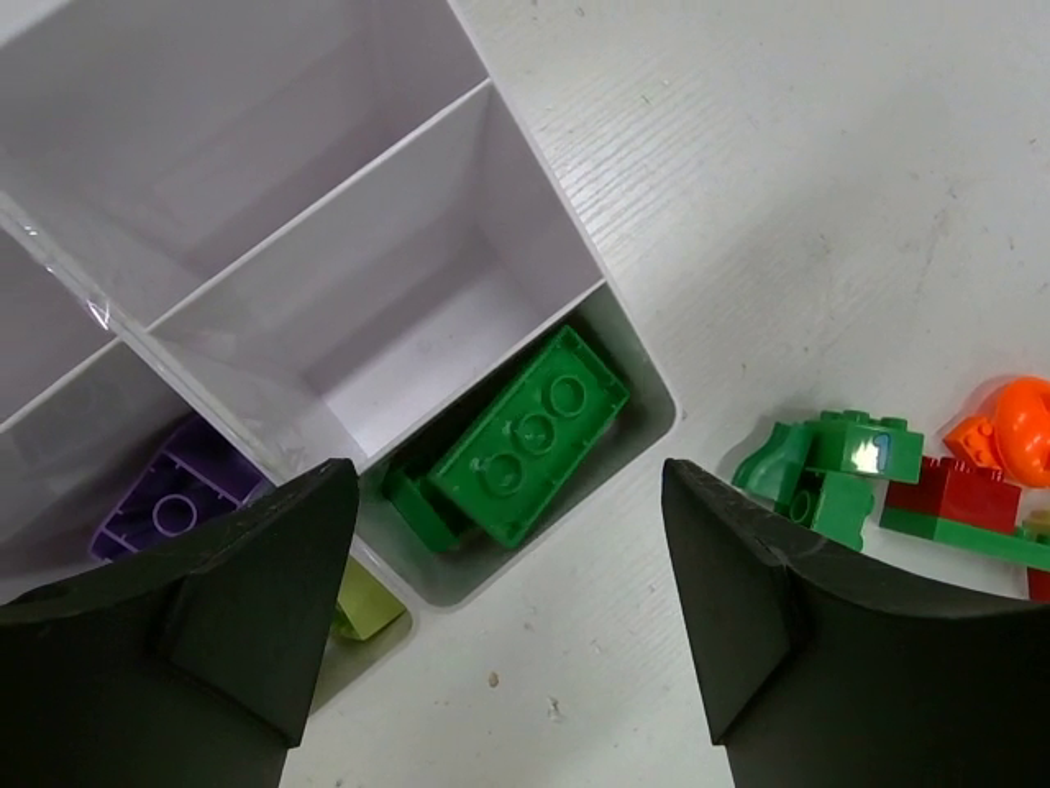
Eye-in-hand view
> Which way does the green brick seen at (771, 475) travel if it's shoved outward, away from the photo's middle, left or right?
right
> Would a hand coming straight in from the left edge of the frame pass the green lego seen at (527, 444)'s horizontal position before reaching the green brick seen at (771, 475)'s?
yes
